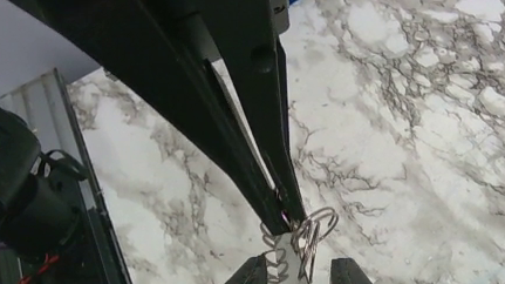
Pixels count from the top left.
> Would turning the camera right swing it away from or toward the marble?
toward
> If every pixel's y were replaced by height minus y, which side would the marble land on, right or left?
right
